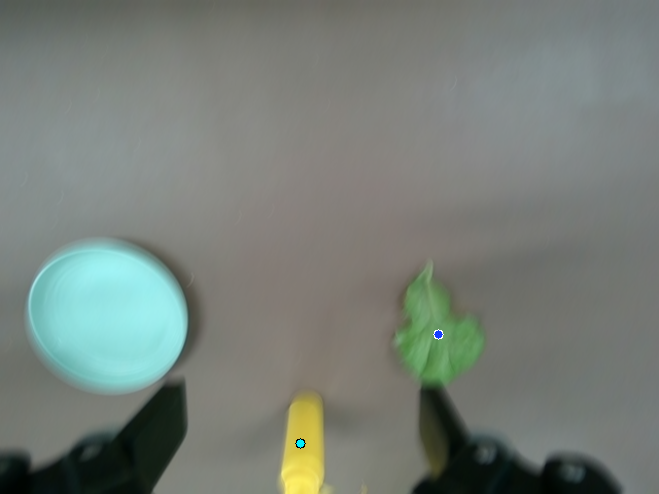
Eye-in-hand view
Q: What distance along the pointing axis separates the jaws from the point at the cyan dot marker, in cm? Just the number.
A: 28.0
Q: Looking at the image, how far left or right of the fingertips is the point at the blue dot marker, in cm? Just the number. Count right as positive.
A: +16.0
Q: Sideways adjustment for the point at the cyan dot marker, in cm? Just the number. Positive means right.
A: -2.3
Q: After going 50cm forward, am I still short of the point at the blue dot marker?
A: No
